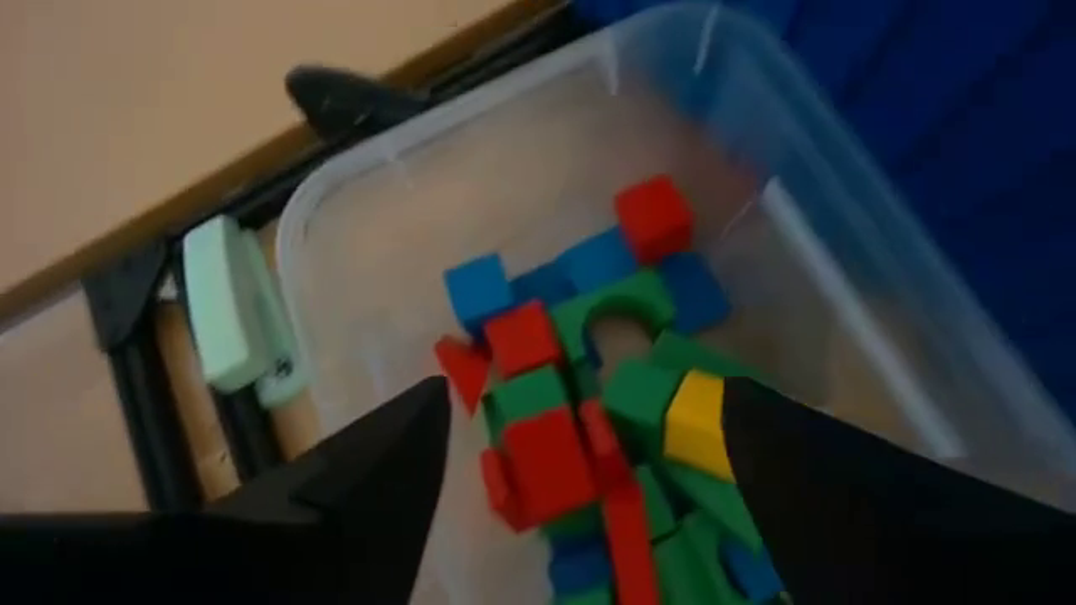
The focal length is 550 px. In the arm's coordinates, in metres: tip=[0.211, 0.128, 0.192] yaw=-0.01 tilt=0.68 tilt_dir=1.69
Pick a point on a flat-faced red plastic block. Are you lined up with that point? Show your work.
Flat-faced red plastic block: pixel (540, 439)
Going straight down, the gripper lands at: (598, 447)
Offset right in the image ≈ -0.025 m
Offset up in the image ≈ 0.004 m
Image right, in the arm's axes = (cos(yaw), sin(yaw)) = (cos(-0.01), sin(-0.01)) = (1.000, -0.010)
Image up, in the arm's axes = (-sin(yaw), cos(yaw)) = (0.010, 1.000)
Move = offset right × image right + offset up × image up = -0.025 × (1.000, -0.010) + 0.004 × (0.010, 1.000) = (-0.025, 0.004) m
New position = tip + move = (0.211, 0.128) + (-0.025, 0.004) = (0.186, 0.132) m
Distance to move = √((-0.025)² + 0.004²) = 0.025 m
Lined up (within 0.02 m)? 0.025 ≥ 0.02, so no
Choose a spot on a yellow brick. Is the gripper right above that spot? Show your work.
Yellow brick: pixel (693, 431)
Going straight down, the gripper lands at: (598, 447)
Offset right in the image ≈ 0.040 m
Offset up in the image ≈ 0.006 m
Image right, in the arm's axes = (cos(yaw), sin(yaw)) = (cos(-0.01), sin(-0.01)) = (1.000, -0.010)
Image up, in the arm's axes = (-sin(yaw), cos(yaw)) = (0.010, 1.000)
Move = offset right × image right + offset up × image up = 0.040 × (1.000, -0.010) + 0.006 × (0.010, 1.000) = (0.040, 0.006) m
New position = tip + move = (0.211, 0.128) + (0.040, 0.006) = (0.251, 0.134) m
Distance to move = √(0.040² + 0.006²) = 0.040 m
Lined up (within 0.02 m)? 0.040 ≥ 0.02, so no
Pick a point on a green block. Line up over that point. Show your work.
Green block: pixel (636, 296)
Going straight down, the gripper lands at: (598, 447)
Offset right in the image ≈ 0.021 m
Offset up in the image ≈ 0.076 m
Image right, in the arm's axes = (cos(yaw), sin(yaw)) = (cos(-0.01), sin(-0.01)) = (1.000, -0.010)
Image up, in the arm's axes = (-sin(yaw), cos(yaw)) = (0.010, 1.000)
Move = offset right × image right + offset up × image up = 0.021 × (1.000, -0.010) + 0.076 × (0.010, 1.000) = (0.022, 0.076) m
New position = tip + move = (0.211, 0.128) + (0.022, 0.076) = (0.233, 0.204) m
Distance to move = √(0.022² + 0.076²) = 0.079 m
Lined up to begin with (within 0.02 m)? 0.079 ≥ 0.02, so no
